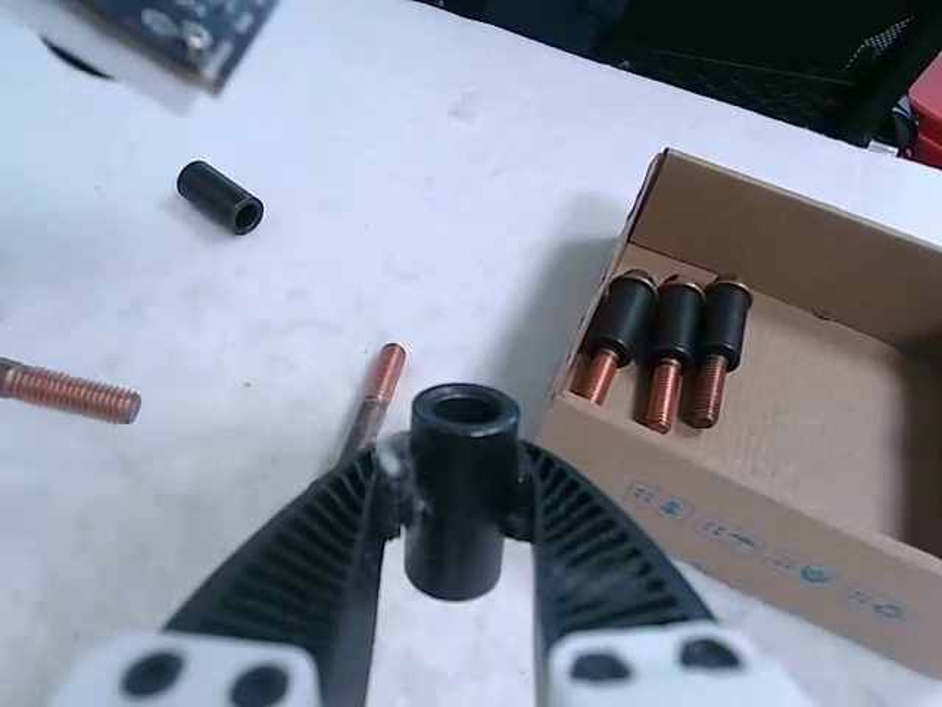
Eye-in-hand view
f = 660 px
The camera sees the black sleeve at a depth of 5 in.
